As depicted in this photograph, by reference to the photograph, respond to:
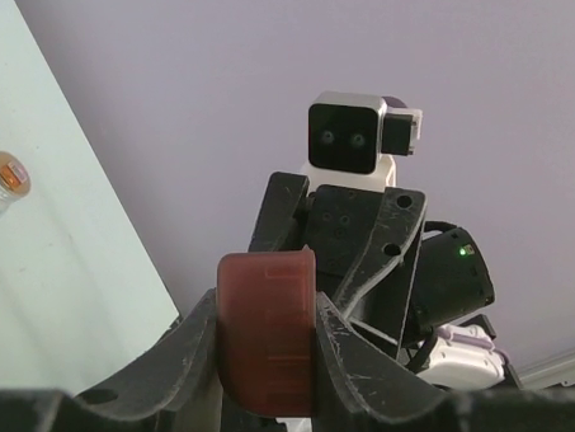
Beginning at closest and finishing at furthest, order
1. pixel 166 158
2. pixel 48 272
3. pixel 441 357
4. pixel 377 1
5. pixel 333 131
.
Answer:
pixel 333 131 → pixel 441 357 → pixel 48 272 → pixel 377 1 → pixel 166 158

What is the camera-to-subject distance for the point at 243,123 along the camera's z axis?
2.517ft

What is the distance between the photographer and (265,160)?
77.5 centimetres

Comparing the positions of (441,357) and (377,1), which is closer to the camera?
(441,357)

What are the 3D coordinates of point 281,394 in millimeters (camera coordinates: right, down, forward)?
(-2, 44, 120)

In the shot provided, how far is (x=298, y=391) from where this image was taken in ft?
0.393

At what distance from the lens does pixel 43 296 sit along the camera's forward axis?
49.3 centimetres

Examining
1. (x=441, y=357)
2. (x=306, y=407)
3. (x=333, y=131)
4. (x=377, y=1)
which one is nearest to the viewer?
(x=306, y=407)

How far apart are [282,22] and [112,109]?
0.295 m

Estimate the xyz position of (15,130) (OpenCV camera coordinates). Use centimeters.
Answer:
(-32.0, -10.1, 57.3)

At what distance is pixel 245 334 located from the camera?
123 mm

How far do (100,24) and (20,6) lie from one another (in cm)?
12.8

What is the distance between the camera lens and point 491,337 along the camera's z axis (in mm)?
544

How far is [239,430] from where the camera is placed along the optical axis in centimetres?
48.1

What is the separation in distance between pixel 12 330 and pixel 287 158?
46.2 centimetres

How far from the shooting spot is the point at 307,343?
0.120 metres

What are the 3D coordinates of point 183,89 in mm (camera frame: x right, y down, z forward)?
(-160, -194, 763)

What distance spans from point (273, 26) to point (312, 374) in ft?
2.294

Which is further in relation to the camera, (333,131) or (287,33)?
(287,33)

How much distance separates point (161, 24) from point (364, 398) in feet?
2.518

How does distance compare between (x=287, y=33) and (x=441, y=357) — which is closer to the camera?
(x=441, y=357)

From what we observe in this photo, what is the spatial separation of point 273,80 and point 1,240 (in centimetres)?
44.5

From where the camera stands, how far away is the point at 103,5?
29.42 inches
